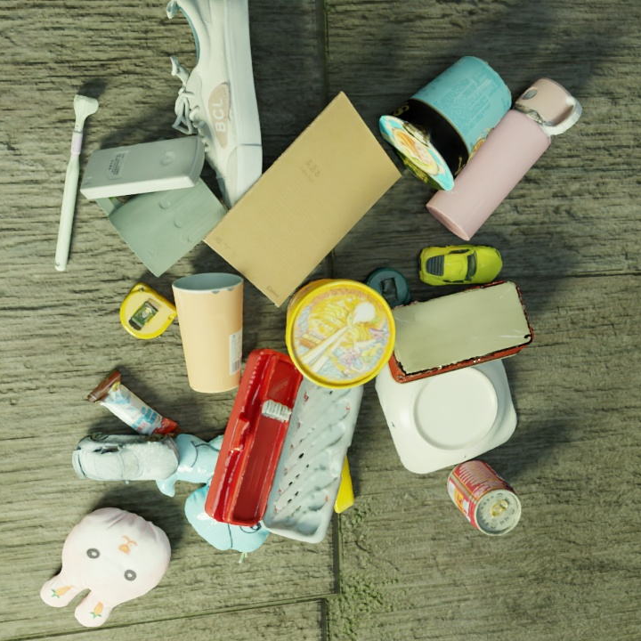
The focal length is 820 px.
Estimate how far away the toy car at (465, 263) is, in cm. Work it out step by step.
Endpoints: (419, 266), (502, 263)
Actual size ≈ 9.9 cm
Size in the image = √((502 - 419)² + (266 - 263)²) = 83 px
Depth = focal length · actual size / size in the image = 820 · 9.9 / 83 = 97.8 cm
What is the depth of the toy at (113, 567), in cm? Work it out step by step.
Endpoints: (137, 514), (80, 623)
Actual size ≈ 14.4 cm
Size in the image = √((137 - 80)² + (623 - 514)²) = 123 px
Depth = focal length · actual size / size in the image = 820 · 14.4 / 123 = 96.0 cm
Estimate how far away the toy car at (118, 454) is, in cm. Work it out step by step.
Endpoints: (71, 456), (178, 456)
Actual size ≈ 12.1 cm
Size in the image = 178 - 71 = 107 px
Depth = focal length · actual size / size in the image = 820 · 12.1 / 107 = 92.7 cm
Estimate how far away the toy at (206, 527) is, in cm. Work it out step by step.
Endpoints: (179, 434), (242, 561)
Actual size ≈ 16.9 cm
Size in the image = √((242 - 179)² + (561 - 434)²) = 142 px
Depth = focal length · actual size / size in the image = 820 · 16.9 / 142 = 97.6 cm
